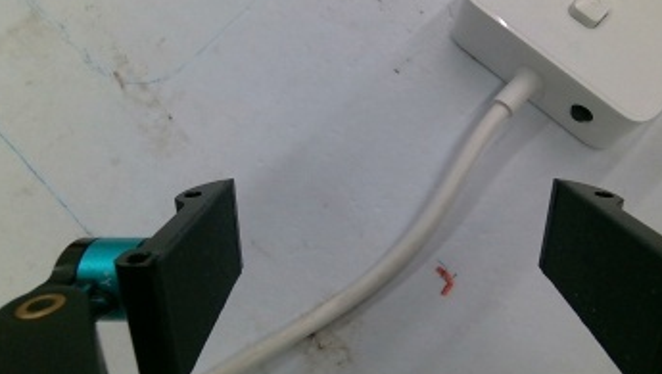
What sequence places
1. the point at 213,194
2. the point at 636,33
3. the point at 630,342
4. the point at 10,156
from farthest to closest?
the point at 10,156
the point at 636,33
the point at 213,194
the point at 630,342

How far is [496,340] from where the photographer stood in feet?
0.513

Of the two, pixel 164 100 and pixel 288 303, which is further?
pixel 164 100

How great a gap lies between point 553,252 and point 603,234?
0.020 meters

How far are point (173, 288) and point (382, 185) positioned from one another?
115mm

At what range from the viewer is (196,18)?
20.7 cm

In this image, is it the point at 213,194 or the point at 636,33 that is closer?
the point at 213,194

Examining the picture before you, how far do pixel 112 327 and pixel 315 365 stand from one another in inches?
3.42

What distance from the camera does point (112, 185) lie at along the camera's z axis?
0.627 feet

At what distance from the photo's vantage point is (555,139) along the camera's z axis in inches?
6.75

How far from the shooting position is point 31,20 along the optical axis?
0.218 m

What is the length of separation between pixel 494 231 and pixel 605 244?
86 millimetres

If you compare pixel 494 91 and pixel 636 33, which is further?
pixel 494 91

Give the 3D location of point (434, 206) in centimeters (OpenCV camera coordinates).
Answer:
(4.1, 0.8, 16.4)

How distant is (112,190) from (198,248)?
0.127 metres

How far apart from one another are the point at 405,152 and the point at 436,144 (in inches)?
0.53

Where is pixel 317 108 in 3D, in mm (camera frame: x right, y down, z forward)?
(-6, -35, 188)

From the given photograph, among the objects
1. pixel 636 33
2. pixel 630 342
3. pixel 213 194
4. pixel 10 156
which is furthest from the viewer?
pixel 10 156

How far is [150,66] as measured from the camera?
8.01 inches

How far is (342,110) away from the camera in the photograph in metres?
0.186

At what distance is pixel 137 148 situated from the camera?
0.194 metres

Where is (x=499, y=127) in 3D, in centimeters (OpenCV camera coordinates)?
(7.3, -2.6, 17.5)

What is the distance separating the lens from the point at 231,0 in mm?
207
